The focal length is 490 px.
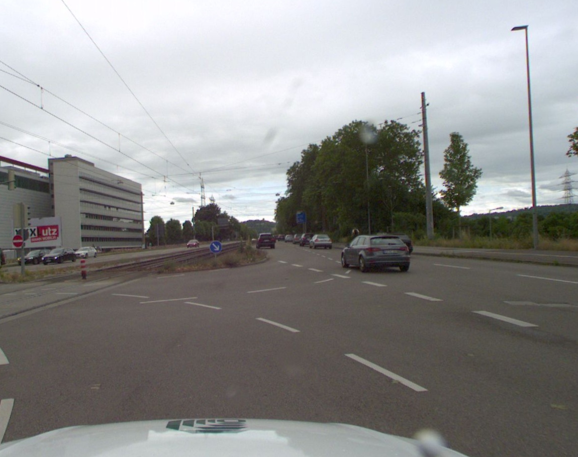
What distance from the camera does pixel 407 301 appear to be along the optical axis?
10.8m

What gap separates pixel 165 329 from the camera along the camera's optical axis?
311 inches

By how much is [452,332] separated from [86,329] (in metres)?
5.76

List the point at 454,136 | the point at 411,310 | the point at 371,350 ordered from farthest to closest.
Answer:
the point at 454,136
the point at 411,310
the point at 371,350

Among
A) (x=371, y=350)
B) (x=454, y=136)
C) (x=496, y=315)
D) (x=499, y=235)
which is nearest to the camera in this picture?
(x=371, y=350)

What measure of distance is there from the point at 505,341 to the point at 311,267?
47.3ft

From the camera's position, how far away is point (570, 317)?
352 inches

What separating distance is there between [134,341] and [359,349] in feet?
10.5

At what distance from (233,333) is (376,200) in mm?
46826

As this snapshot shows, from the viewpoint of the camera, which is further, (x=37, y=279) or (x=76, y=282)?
(x=37, y=279)

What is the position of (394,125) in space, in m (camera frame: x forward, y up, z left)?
(57.33, 11.22, -11.03)

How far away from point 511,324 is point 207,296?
6.62 meters

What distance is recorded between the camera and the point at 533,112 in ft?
96.8

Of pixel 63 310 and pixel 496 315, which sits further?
pixel 63 310

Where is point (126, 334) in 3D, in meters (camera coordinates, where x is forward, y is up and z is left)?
(7.47, -1.68, 2.63)

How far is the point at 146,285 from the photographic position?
1532cm

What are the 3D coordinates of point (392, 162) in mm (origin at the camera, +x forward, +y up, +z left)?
(56759, 7181, -10680)

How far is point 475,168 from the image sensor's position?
3765cm

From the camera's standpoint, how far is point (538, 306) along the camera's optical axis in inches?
399

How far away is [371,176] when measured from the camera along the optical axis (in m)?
53.5

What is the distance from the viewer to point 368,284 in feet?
46.8

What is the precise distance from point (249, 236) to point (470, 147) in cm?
1730
